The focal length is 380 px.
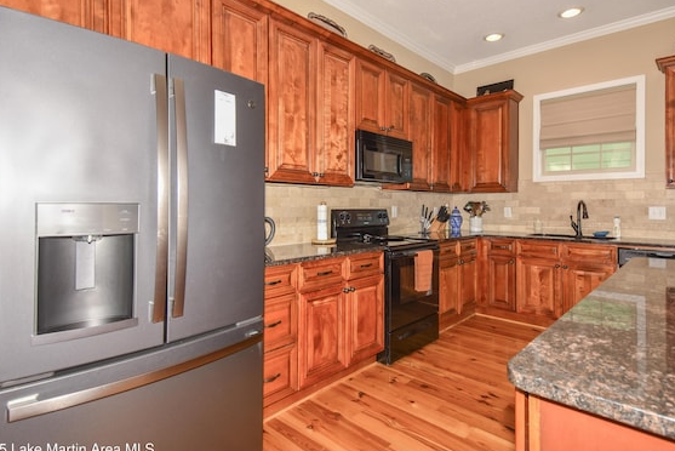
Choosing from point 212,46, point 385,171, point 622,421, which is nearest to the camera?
point 622,421

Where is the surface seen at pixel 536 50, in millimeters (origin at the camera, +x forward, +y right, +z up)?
(4042, 2213, 1949)

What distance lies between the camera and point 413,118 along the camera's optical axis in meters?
3.57

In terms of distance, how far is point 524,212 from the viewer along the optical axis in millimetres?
4219

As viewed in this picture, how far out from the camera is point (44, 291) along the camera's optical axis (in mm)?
1218

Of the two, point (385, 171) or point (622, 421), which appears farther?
point (385, 171)

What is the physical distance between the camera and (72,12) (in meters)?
1.62

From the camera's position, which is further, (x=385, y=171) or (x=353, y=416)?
(x=385, y=171)

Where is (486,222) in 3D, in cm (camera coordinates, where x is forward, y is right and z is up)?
(454, 183, 4)

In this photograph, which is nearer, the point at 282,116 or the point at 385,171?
the point at 282,116

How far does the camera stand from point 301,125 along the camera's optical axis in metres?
2.57

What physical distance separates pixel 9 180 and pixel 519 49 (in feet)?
15.2

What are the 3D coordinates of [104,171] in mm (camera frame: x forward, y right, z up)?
(1265, -769, 180)

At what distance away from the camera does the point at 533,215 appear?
415 cm

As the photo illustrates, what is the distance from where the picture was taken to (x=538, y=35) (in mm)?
3793

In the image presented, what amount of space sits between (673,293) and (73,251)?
1.89 metres

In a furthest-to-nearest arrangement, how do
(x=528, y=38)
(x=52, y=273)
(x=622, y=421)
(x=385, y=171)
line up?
(x=528, y=38), (x=385, y=171), (x=52, y=273), (x=622, y=421)

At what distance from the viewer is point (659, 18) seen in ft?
10.9

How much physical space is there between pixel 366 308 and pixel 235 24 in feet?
6.56

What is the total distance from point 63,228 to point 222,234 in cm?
54

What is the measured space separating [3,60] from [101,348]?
0.92m

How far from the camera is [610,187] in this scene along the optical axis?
12.0ft

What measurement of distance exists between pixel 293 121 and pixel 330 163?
0.42 m
